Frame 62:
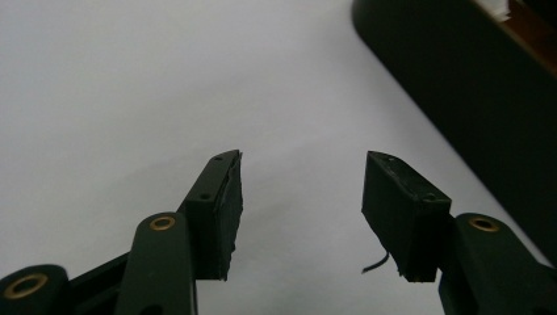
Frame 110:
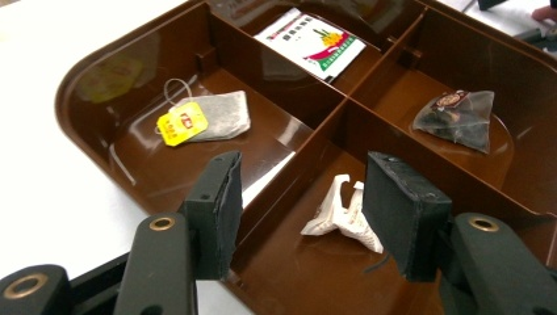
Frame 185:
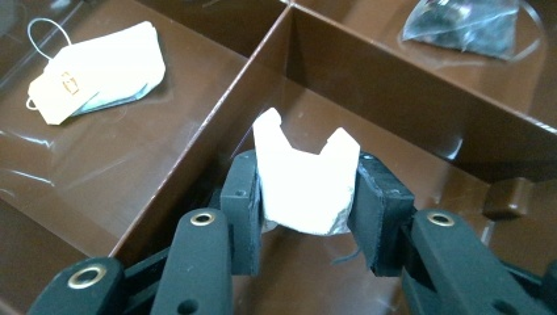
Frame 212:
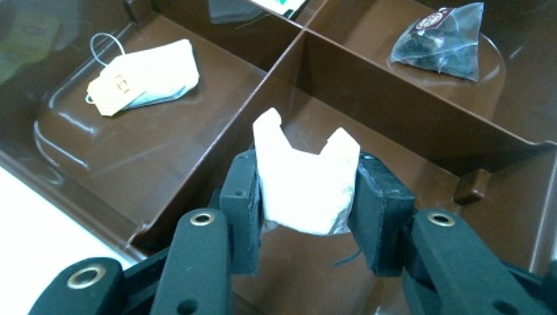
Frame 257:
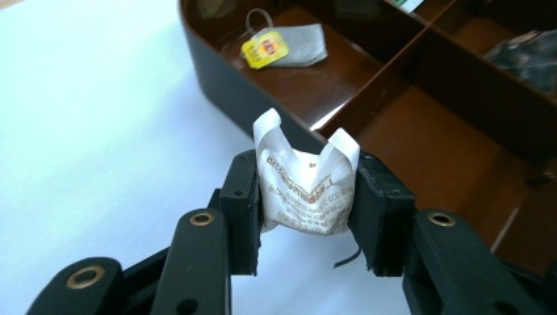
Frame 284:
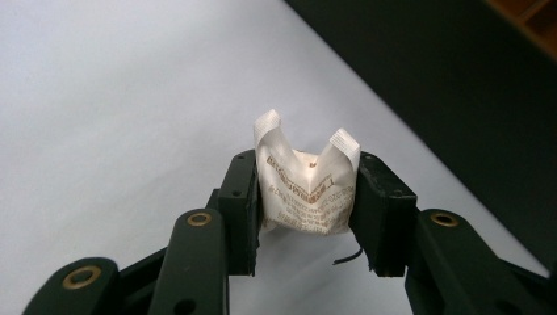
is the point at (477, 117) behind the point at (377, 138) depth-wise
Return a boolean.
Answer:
False
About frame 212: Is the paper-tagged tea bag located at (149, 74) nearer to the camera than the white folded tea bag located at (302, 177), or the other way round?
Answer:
The white folded tea bag.
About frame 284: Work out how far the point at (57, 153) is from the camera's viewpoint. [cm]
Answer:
12.0 cm.
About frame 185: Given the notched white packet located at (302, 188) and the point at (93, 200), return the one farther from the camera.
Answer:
The point at (93, 200).
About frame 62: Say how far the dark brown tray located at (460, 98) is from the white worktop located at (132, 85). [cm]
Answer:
17.9 cm.
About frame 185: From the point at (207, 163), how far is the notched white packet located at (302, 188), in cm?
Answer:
4.3 cm.
